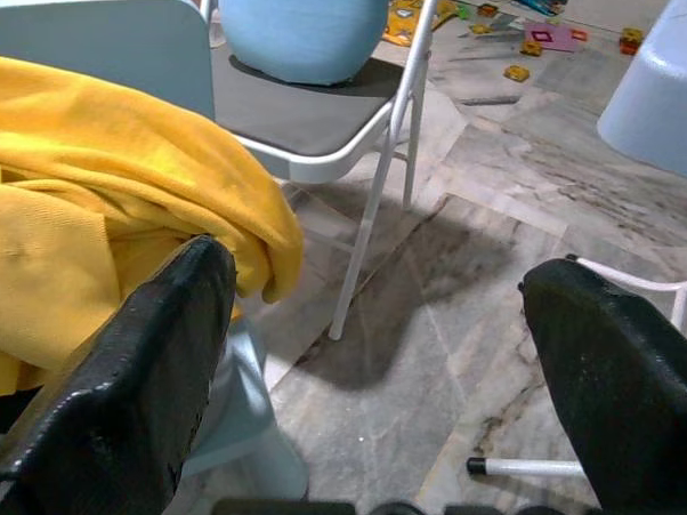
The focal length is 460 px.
- deeper object, the spot at pixel (281, 289) vs the spot at pixel (235, 439): the spot at pixel (235, 439)
- the spot at pixel (293, 425) depth from viewpoint: 840mm
- the spot at pixel (263, 106) observed depth: 755mm
- distance camera to the spot at pixel (443, 369): 921mm
